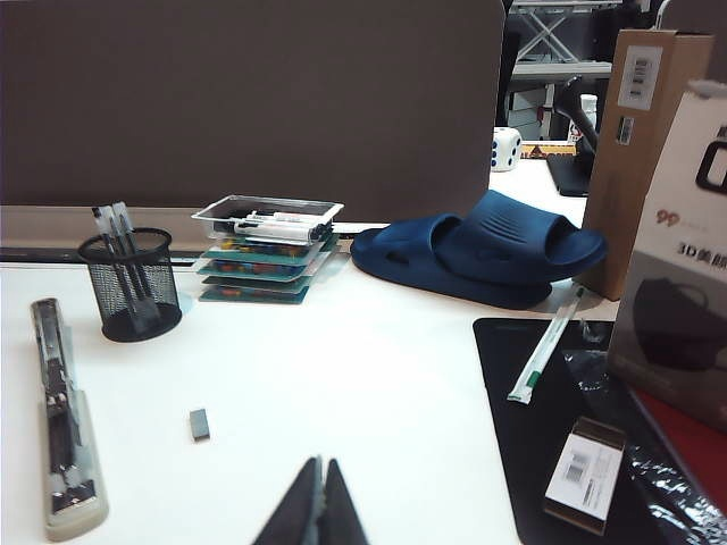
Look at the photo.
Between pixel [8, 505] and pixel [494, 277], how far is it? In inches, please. 19.2 inches.
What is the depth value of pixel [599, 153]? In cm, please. 59.6 centimeters.
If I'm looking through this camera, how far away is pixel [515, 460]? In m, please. 0.391 meters.
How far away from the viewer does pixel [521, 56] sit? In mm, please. 3571 millimeters.
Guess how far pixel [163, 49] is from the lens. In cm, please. 71.7 centimeters.
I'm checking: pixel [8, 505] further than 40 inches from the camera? No.
